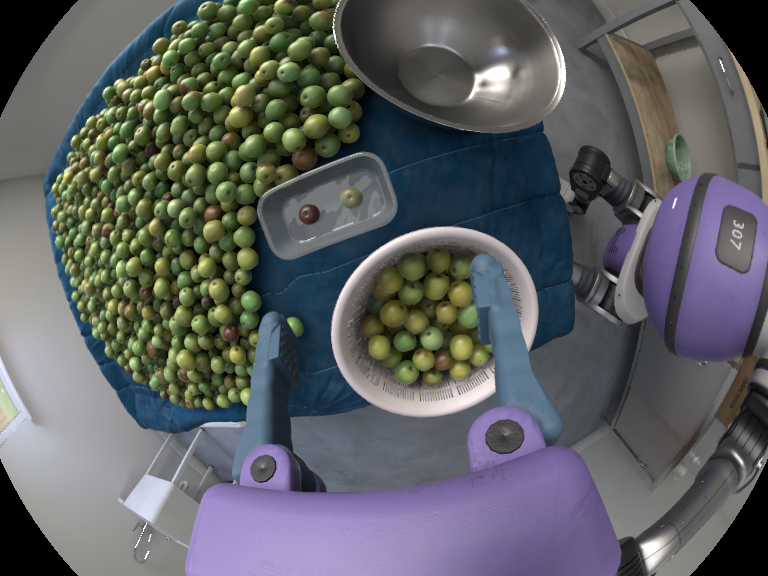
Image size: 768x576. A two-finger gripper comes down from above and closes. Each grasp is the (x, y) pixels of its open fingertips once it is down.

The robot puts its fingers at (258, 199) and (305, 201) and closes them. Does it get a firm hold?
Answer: No

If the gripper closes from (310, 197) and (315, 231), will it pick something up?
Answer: Yes

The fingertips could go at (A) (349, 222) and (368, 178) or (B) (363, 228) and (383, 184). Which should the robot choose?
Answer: A

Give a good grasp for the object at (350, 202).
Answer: [[348, 215], [357, 180]]

